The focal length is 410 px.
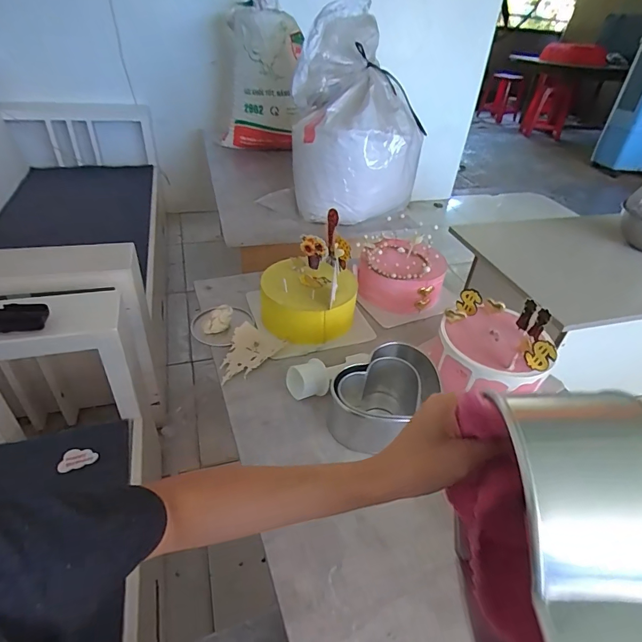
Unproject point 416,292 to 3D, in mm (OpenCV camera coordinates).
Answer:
(190, -57, 809)

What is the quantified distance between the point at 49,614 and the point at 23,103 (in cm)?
198.3

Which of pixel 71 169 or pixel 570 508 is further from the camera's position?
pixel 71 169

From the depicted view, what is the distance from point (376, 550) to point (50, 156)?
1.97 meters

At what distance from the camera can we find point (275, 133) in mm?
1528

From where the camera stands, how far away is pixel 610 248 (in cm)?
127.6

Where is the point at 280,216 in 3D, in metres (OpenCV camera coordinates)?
(-0.120, -0.307, 1.196)

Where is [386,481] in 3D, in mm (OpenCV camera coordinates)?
(48, 117, 296)

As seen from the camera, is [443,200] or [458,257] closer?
[458,257]

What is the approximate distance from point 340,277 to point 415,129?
2.034 feet

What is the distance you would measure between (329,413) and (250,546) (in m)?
0.50

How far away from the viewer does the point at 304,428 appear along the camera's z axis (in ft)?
1.98

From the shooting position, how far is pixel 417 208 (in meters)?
2.46

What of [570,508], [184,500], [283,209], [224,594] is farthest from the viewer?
[283,209]

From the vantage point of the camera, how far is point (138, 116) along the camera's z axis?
170.0 centimetres

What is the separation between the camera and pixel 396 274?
77.9cm

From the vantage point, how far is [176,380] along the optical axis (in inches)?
52.64

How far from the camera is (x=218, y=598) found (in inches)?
33.93

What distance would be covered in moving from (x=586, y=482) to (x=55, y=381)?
1200mm

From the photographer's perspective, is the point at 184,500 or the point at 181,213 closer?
the point at 184,500

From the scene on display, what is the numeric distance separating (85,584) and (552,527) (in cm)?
29.6

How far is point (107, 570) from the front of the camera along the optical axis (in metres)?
0.29

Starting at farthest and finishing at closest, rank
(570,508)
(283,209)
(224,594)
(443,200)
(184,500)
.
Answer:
(443,200)
(283,209)
(224,594)
(184,500)
(570,508)
